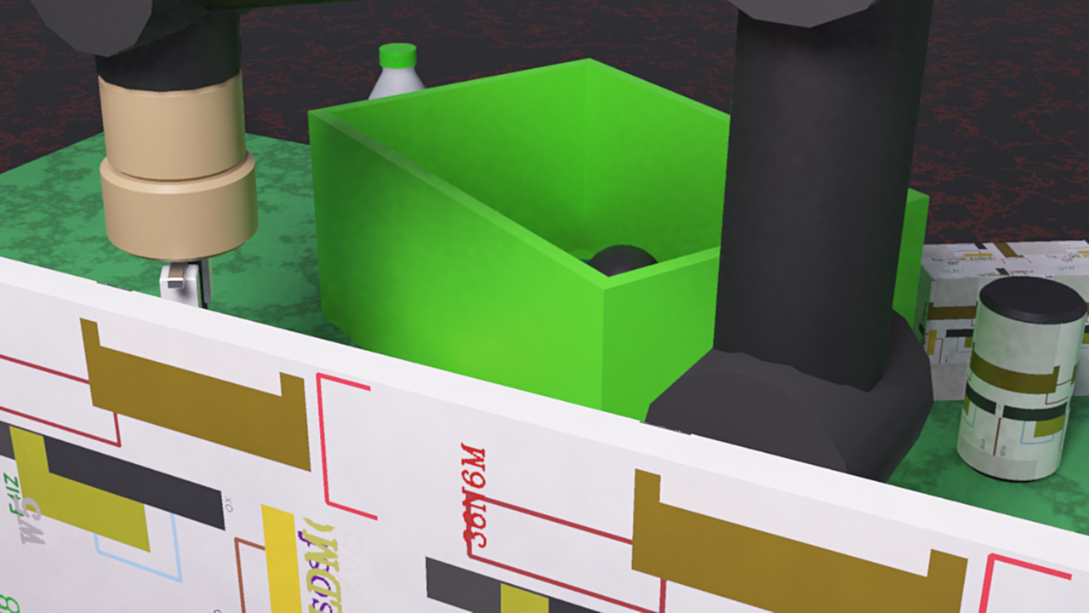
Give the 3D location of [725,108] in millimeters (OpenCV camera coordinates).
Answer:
(453, -495, 3667)

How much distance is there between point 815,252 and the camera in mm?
586

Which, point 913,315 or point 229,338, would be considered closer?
point 229,338

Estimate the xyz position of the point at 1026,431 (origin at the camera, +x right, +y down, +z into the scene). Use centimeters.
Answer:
(30.7, 7.9, 93.2)

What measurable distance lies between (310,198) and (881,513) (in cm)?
99.4

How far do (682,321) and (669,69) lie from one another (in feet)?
10.462

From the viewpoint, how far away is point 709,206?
1125mm

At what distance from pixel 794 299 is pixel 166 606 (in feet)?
1.060

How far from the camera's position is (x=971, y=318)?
1023 millimetres

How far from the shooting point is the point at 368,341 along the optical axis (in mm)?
1110

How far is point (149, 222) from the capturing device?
2.571 feet

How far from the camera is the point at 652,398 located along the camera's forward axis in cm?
87.2

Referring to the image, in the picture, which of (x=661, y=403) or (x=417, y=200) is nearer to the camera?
(x=661, y=403)

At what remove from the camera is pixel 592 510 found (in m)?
0.539

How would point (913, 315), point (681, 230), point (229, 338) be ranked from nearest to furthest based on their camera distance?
1. point (229, 338)
2. point (913, 315)
3. point (681, 230)

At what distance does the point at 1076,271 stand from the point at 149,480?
0.666 metres

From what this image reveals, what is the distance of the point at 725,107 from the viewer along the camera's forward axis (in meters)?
3.673

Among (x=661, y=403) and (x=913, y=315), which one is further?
(x=913, y=315)

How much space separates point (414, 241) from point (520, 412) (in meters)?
0.474

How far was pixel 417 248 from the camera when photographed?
3.288 feet

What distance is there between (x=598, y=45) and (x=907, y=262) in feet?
10.839

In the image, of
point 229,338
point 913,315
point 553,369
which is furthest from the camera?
point 913,315

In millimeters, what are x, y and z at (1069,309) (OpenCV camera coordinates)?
(325, 2, 908)
